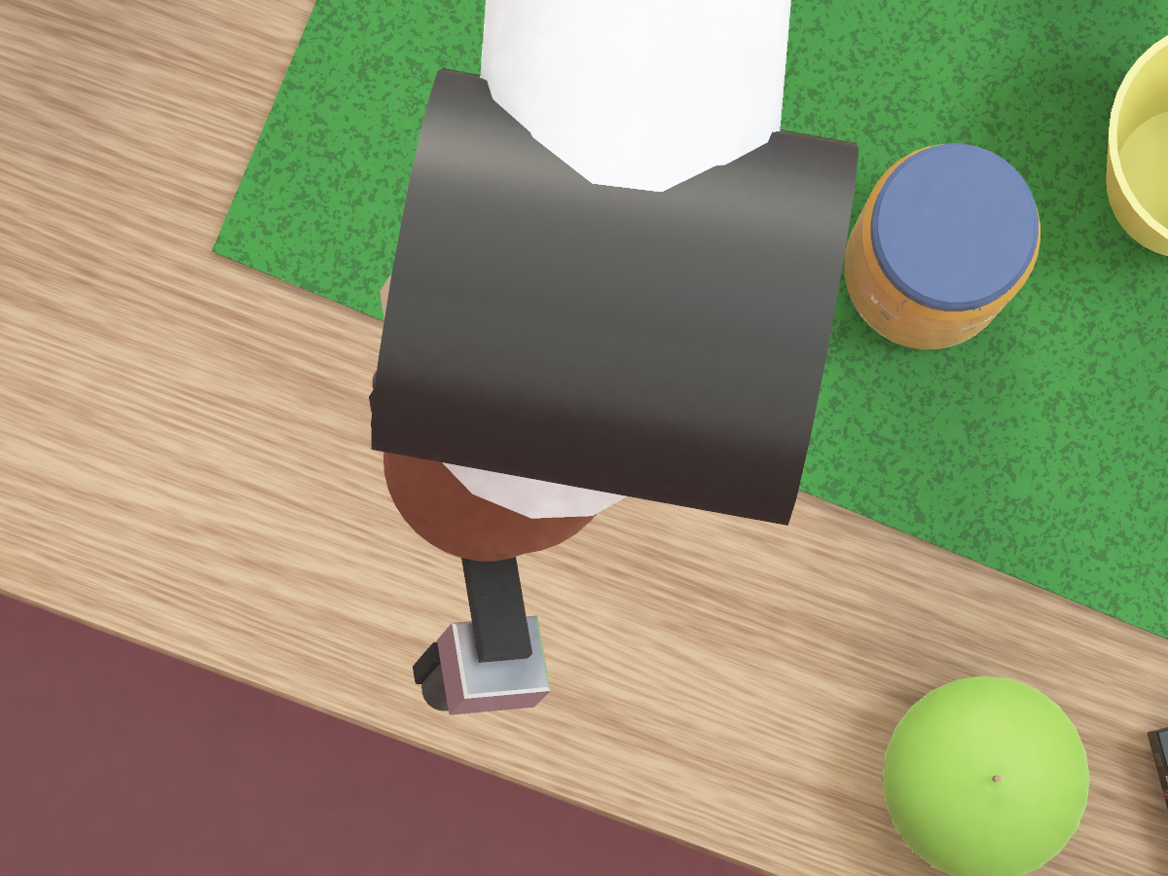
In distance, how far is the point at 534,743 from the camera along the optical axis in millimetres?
1642

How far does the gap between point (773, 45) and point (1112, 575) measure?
619mm

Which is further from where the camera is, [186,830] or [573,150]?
[186,830]

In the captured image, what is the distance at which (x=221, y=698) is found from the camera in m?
2.57

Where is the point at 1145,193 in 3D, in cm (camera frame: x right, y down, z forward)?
(22.8, -9.9, 165.4)

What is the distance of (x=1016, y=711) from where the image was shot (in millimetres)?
1578

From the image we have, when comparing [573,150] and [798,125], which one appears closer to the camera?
[573,150]

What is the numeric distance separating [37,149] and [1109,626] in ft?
1.56

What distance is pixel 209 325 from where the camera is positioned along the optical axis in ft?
5.43

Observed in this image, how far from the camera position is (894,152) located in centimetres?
166.0

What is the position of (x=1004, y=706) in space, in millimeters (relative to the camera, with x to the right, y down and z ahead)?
(163, 104, 1579)

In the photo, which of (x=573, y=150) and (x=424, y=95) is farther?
(x=424, y=95)

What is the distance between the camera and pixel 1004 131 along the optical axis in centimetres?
166.1

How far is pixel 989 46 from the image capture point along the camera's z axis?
5.458 feet

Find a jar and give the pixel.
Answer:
[941,245]

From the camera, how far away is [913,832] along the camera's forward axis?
1585 millimetres

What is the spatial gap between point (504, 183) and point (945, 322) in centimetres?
52.4

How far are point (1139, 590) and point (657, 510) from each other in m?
0.20
